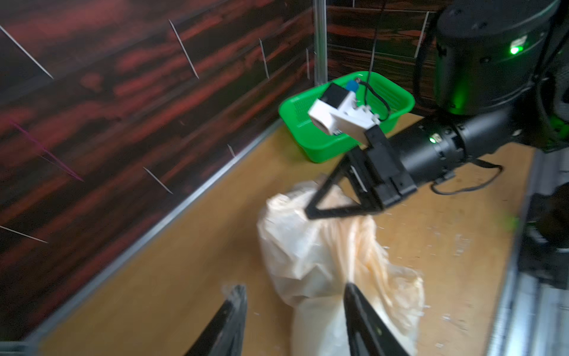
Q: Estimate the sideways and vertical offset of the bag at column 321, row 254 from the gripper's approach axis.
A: The in-plane displacement from the gripper axis to the bag at column 321, row 254 amounts to 3.1 cm right and 7.3 cm down.
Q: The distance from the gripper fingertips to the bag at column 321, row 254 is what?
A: Measured at the fingertips, my distance to the bag is 12.3 cm.
